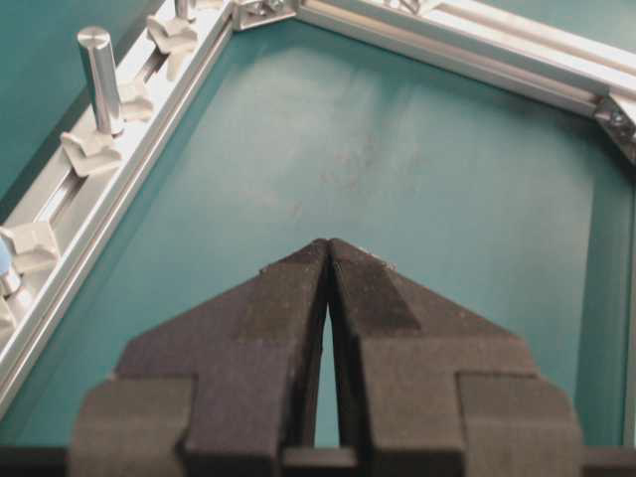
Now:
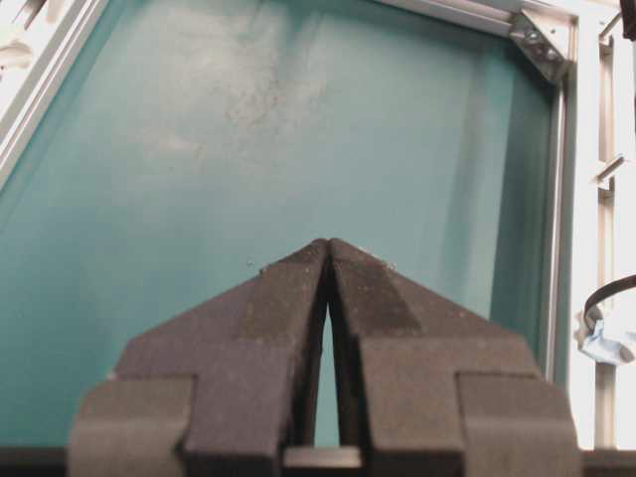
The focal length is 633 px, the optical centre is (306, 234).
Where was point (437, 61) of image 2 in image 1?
[523, 136]
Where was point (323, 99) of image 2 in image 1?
[414, 167]
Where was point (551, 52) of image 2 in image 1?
[635, 135]
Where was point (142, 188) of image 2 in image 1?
[241, 240]
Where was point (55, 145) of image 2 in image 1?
[162, 193]
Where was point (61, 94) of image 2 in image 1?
[170, 146]
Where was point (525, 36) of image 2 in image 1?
[610, 118]
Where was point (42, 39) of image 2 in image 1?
[162, 95]
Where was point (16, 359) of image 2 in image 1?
hidden
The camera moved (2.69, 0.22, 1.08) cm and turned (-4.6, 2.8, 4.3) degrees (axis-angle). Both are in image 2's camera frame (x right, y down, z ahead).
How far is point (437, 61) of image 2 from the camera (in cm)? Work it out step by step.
In image 1: (523, 136)
Lens distortion: small
Without the rotation = (523, 136) rotated by (4.6, -2.8, -4.3) degrees = (482, 70)
Parallax in x = 482 - 437 = 45 px
Pixels from centre = 482 - 306 = 176 px
Depth = (focal length · move right - pixels from centre · move ahead) / parallax = (633 · 2.69 - 176 · 1.08) / 45 = (1702.77 - 190.08) / 45 = 1512.69 / 45 = 33.6 cm
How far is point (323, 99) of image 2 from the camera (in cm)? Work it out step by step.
In image 1: (414, 167)
Lens distortion: small
Without the rotation = (414, 167) rotated by (4.6, -2.8, -4.3) degrees = (376, 109)
Parallax in x = 376 - 323 = 53 px
Pixels from centre = 376 - 306 = 70 px
Depth = (focal length · move right - pixels from centre · move ahead) / parallax = (633 · 2.69 - 70 · 1.08) / 53 = (1702.77 - 75.6) / 53 = 1627.17 / 53 = 30.7 cm
